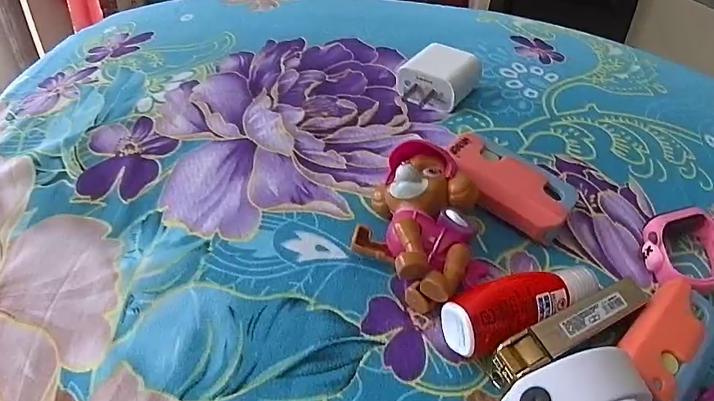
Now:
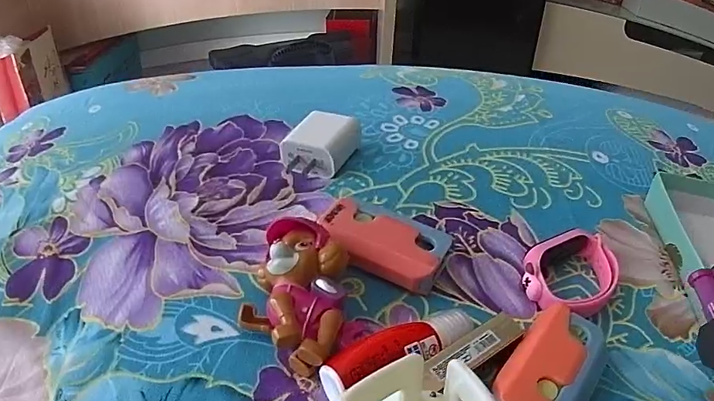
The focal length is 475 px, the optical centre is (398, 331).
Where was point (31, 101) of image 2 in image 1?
[109, 13]
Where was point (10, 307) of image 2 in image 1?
[80, 204]
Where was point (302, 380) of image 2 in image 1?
[417, 316]
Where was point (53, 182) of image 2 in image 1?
[138, 83]
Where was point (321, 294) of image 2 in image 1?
[450, 226]
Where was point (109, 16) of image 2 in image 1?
out of view
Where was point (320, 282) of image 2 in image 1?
[451, 213]
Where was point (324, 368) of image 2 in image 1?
[449, 306]
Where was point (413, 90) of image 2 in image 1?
[531, 41]
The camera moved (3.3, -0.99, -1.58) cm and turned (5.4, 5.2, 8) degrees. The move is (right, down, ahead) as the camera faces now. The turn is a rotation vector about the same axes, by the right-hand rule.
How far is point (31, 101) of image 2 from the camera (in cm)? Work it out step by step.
In image 1: (109, 13)
Lens distortion: too large to triangulate
Depth by eye: about 89.1 cm
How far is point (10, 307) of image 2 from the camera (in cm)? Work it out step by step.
In image 1: (80, 204)
Lens distortion: too large to triangulate
Depth by eye: about 21.8 cm
